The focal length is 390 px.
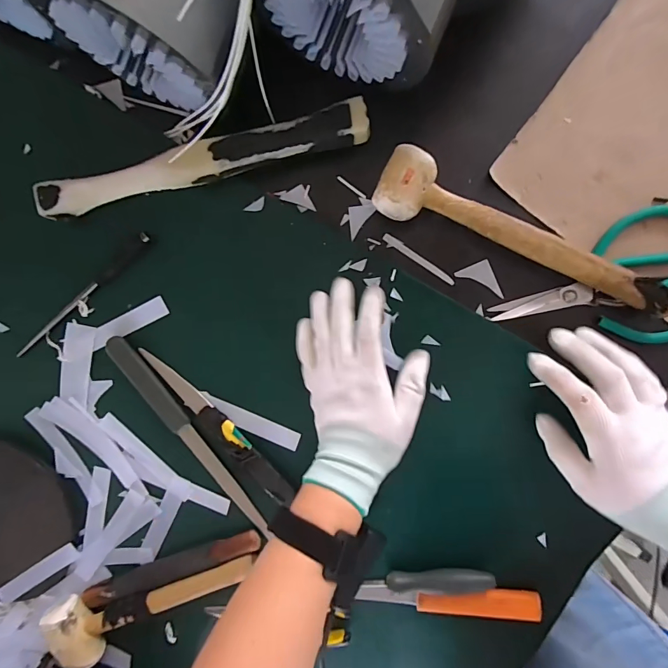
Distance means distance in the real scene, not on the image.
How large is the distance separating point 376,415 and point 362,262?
0.479 feet

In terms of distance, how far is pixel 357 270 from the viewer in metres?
0.380

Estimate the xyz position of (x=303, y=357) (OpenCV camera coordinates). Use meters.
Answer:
(-0.030, 0.022, 0.376)

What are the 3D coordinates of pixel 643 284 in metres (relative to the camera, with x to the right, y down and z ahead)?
(0.256, -0.041, 0.323)

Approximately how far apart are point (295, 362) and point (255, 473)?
130mm

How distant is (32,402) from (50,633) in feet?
0.819

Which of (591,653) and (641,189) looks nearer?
(641,189)

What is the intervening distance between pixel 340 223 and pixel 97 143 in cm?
26.5

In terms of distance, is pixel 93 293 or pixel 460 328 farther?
pixel 93 293

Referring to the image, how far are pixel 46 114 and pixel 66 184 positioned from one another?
0.092 metres

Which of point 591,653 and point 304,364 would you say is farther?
point 591,653

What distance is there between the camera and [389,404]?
1.109ft

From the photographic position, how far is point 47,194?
37.5 cm

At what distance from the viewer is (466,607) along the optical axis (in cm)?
39.3

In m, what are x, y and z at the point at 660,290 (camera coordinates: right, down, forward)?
(0.269, -0.036, 0.322)

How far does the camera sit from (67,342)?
16.72 inches

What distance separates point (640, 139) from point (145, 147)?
18.34 inches

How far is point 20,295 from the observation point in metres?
0.449

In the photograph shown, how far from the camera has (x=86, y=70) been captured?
39.4cm

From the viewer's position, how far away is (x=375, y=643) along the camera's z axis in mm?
432

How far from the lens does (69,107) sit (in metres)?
0.397
